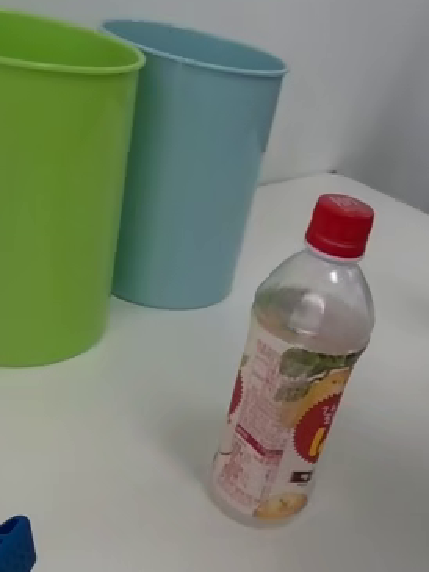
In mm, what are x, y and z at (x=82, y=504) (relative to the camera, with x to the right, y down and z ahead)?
(-81, 135, 374)

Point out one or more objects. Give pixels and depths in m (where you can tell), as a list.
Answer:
- blue bin [191, 164]: 0.521 m
- green bin [2, 188]: 0.407 m
- clear PET bottle [293, 375]

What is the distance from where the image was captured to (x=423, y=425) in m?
0.499

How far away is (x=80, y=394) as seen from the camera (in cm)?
46.2

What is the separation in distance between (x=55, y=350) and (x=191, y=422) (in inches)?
4.74

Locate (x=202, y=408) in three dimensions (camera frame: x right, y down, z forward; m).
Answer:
(-0.009, 0.096, 0.473)

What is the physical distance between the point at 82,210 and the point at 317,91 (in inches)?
24.23

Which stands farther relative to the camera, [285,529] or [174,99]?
[174,99]

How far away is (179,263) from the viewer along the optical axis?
566 mm

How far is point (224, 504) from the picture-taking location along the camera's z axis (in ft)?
1.248

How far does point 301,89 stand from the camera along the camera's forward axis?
919 millimetres

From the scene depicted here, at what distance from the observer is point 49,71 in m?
0.376

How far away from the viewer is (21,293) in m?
0.447

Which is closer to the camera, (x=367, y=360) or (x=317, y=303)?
(x=317, y=303)

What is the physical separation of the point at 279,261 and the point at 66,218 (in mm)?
343

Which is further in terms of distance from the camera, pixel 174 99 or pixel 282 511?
pixel 174 99

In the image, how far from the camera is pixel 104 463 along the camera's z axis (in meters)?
0.407

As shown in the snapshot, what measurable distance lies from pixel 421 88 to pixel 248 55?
0.715 meters
